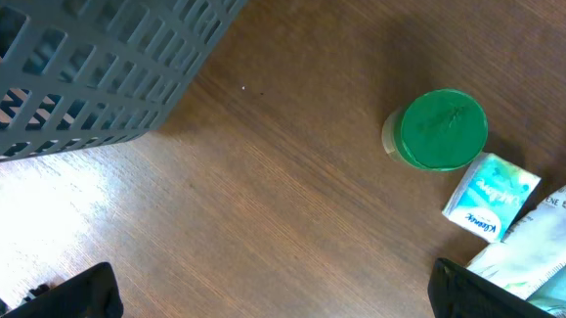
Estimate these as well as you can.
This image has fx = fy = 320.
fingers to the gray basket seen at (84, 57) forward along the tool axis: 12 centimetres
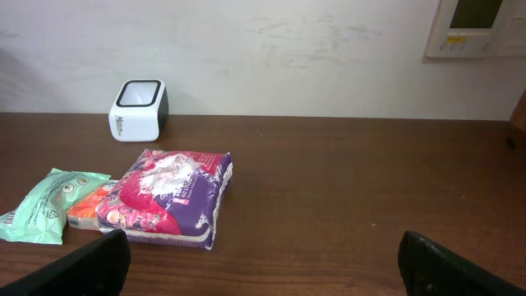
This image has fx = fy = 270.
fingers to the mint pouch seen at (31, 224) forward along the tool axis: 15 centimetres
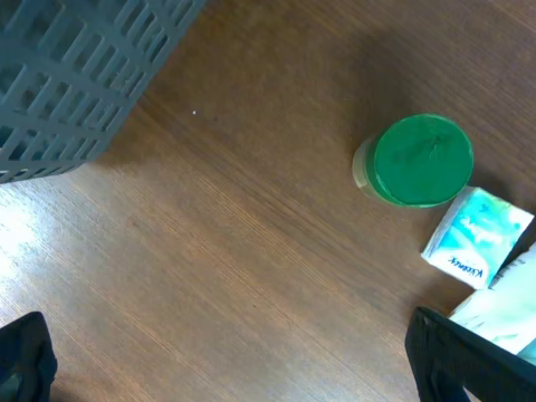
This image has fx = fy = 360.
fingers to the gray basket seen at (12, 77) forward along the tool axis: 13 centimetres
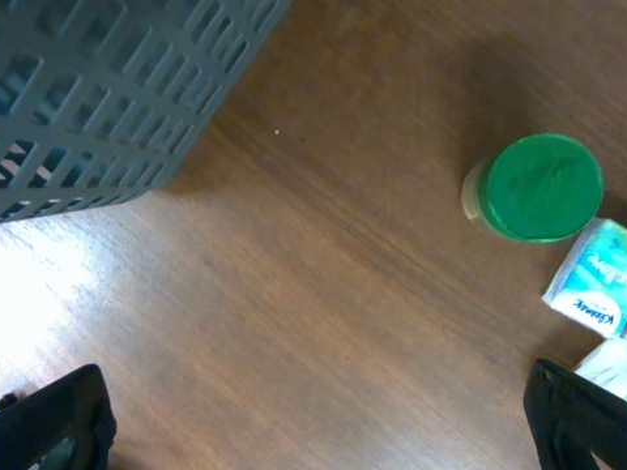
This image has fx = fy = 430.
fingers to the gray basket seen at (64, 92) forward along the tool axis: 12 centimetres
